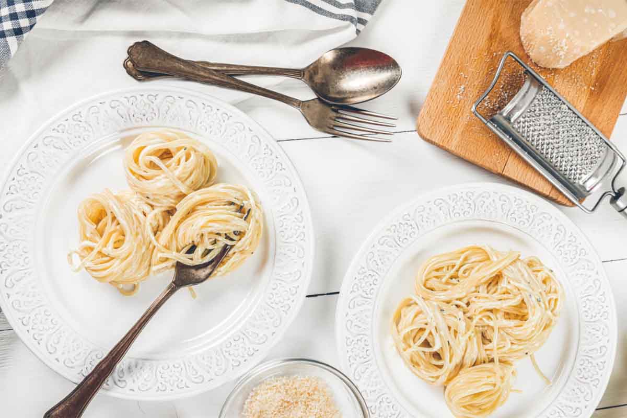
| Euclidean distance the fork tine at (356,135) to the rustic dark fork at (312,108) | 4 centimeters. |
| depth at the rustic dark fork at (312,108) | 65 centimeters. |
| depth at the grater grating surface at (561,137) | 65 centimeters. |
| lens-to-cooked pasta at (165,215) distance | 63 centimeters. |
